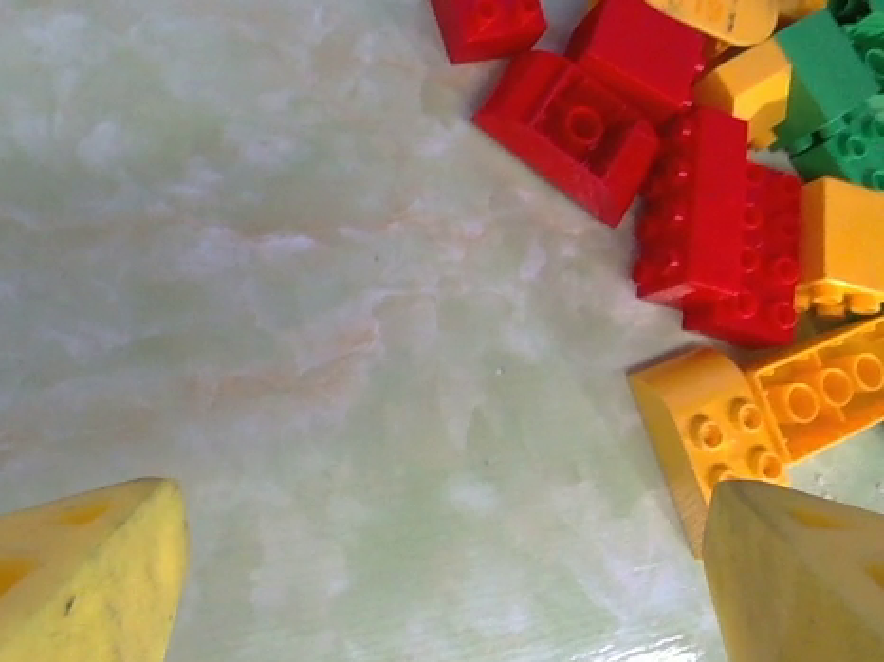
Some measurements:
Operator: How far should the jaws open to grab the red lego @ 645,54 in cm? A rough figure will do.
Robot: 4
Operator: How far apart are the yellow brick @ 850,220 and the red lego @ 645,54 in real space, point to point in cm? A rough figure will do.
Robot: 9
